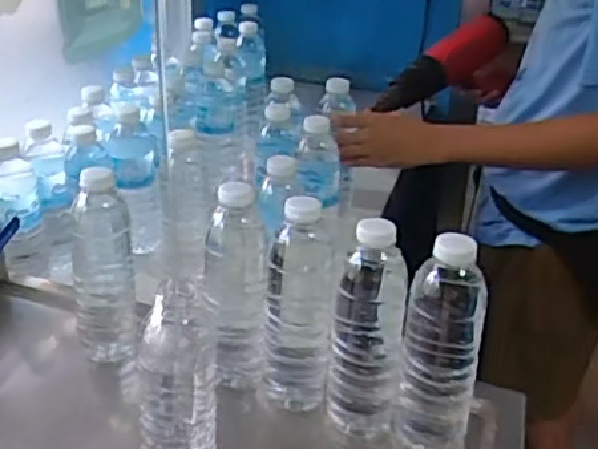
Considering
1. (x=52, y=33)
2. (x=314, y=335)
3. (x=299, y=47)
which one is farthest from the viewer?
(x=299, y=47)

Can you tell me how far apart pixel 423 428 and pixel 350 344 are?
94 mm

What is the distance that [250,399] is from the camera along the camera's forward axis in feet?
2.402

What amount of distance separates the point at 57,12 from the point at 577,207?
750 mm

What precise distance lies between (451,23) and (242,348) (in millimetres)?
995

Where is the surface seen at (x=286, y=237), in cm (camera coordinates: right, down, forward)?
(-1.2, 1.1, 68.0)

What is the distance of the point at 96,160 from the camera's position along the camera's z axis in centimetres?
90.7

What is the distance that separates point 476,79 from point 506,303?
1.275 feet

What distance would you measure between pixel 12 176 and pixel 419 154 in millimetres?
528

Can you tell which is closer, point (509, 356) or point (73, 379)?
point (73, 379)

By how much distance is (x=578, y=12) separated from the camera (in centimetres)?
95.5

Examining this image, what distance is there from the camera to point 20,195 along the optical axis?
34.73 inches

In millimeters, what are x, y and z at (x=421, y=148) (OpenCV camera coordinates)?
(161, -102, 1007)

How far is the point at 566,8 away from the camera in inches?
38.05

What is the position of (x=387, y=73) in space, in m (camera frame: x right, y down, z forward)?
(0.178, -0.309, 1.537)

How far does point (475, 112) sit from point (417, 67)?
16.9cm

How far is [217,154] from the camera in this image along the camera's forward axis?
1114 mm

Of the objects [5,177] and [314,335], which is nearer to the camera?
[314,335]

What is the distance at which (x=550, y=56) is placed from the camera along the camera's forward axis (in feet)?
3.235

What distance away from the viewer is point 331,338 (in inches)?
26.94

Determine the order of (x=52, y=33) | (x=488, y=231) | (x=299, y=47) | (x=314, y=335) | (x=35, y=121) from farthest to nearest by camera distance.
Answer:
(x=299, y=47) → (x=488, y=231) → (x=52, y=33) → (x=35, y=121) → (x=314, y=335)

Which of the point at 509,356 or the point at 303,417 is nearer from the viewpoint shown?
the point at 303,417

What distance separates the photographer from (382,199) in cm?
120.0
